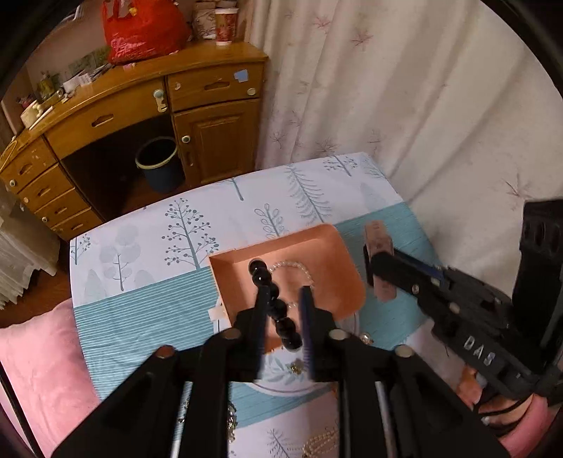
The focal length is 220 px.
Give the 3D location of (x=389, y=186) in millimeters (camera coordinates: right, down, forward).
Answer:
(239, -115, 423)

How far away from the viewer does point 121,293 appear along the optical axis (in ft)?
0.817

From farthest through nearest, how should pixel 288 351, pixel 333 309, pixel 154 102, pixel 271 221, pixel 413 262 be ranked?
pixel 154 102 → pixel 271 221 → pixel 333 309 → pixel 288 351 → pixel 413 262

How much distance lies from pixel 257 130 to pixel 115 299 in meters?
0.825

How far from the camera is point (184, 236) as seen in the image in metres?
0.305

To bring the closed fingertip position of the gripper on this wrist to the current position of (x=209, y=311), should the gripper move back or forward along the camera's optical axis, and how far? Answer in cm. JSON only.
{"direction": "forward", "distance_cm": 11.0}

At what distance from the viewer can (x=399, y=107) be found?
0.328 m

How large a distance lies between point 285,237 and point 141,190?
116.2 cm

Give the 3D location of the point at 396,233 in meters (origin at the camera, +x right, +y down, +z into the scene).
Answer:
(0.221, -0.010, 0.371)

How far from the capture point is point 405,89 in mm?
293

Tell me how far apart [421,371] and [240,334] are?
0.227 ft

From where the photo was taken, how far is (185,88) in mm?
532

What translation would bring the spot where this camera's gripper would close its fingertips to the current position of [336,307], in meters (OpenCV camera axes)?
(0.079, 0.062, 0.157)

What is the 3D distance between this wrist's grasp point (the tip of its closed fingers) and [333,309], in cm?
18.5

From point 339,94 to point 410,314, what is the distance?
49.9 cm

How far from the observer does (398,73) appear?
0.286m

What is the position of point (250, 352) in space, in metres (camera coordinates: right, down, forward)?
(-0.011, 0.043, 0.073)

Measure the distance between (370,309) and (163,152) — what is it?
113.0cm

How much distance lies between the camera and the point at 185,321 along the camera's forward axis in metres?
0.254

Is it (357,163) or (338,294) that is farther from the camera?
(357,163)

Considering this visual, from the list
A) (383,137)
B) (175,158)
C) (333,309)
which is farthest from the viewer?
(175,158)

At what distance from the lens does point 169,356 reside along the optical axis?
0.211 ft

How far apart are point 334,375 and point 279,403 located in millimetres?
232

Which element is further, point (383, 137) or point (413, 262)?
point (383, 137)

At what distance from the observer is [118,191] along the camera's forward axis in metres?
1.012

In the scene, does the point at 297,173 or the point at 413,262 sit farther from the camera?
the point at 297,173

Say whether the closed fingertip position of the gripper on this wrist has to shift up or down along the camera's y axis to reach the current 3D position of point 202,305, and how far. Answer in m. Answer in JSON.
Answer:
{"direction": "down", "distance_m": 0.055}
